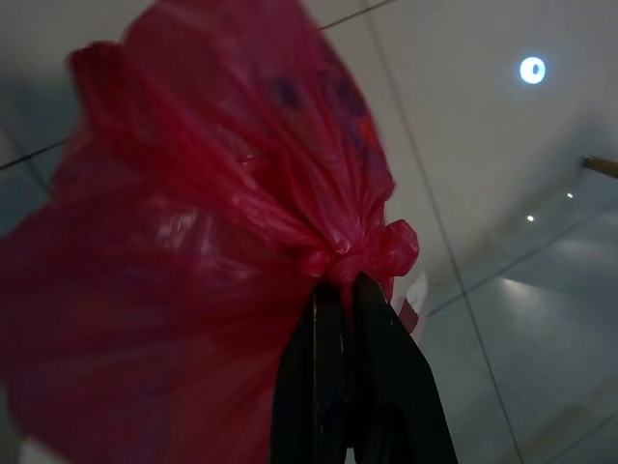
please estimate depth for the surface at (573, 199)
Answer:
946 mm from the camera.
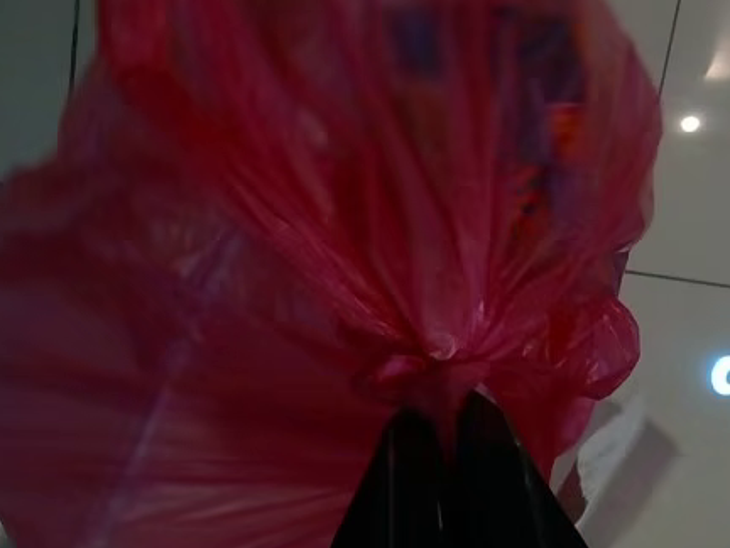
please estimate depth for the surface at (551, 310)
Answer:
128 mm from the camera.
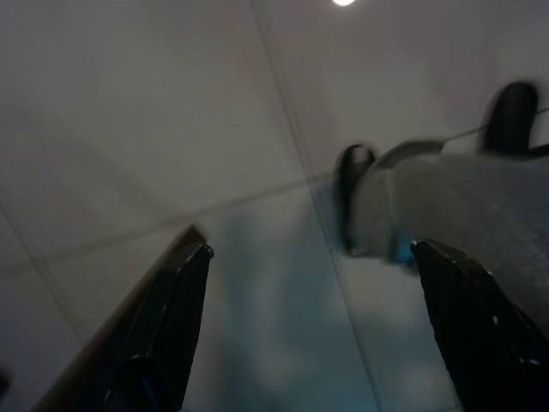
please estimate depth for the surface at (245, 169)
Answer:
585 mm from the camera.
